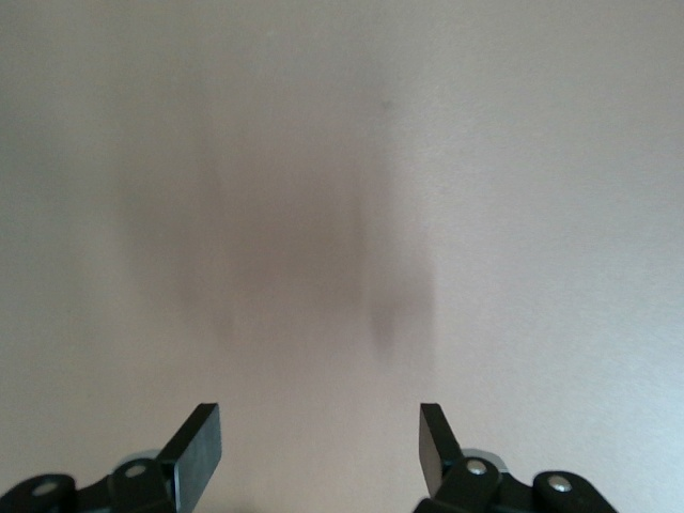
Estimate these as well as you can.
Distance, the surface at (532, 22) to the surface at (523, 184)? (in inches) Approximately 2.7 in.
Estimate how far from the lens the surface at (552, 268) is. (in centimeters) Depth: 19.5 cm.
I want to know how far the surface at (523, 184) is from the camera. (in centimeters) The depth is 18.8 cm.
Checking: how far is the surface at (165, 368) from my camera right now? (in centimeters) 21.4 cm or so.
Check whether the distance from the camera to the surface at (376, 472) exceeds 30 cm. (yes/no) no
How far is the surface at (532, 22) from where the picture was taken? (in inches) Depth: 6.9 in.
